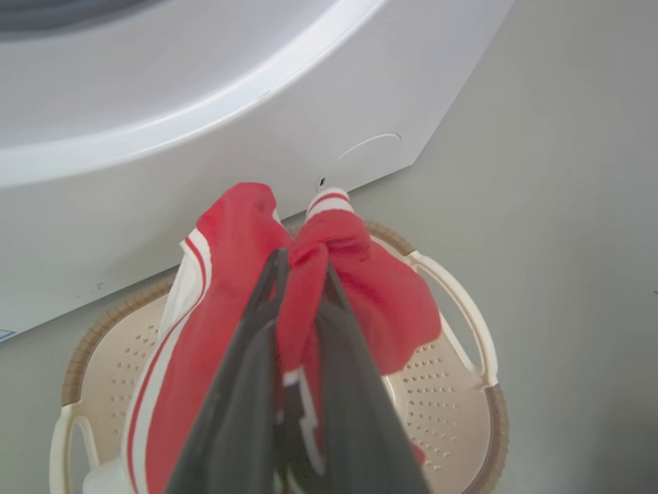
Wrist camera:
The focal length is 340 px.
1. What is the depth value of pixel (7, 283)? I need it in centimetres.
25.8 centimetres
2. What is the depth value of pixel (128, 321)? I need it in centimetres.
25.1 centimetres
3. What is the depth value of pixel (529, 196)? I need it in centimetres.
51.4 centimetres
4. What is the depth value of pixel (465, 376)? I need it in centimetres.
30.3 centimetres
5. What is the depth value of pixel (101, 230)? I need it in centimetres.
25.6 centimetres
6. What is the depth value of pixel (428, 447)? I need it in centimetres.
33.7 centimetres
